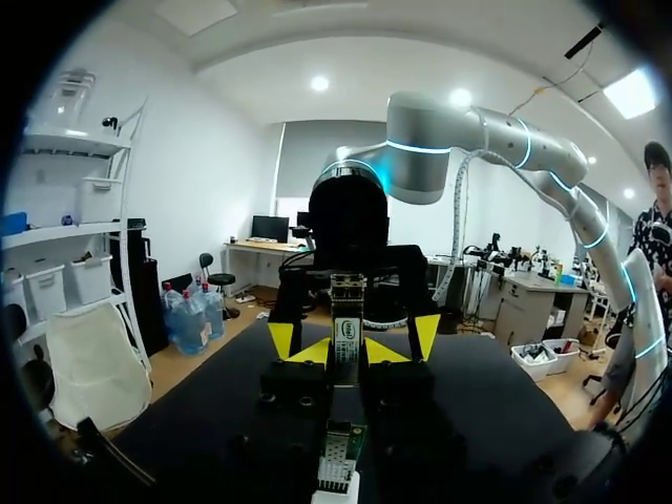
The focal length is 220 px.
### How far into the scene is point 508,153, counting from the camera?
0.25 metres.

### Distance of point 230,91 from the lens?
1.78 metres.

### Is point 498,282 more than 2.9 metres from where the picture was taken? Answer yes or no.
No.

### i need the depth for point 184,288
1.84 metres.

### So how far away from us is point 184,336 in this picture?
1.29 metres.

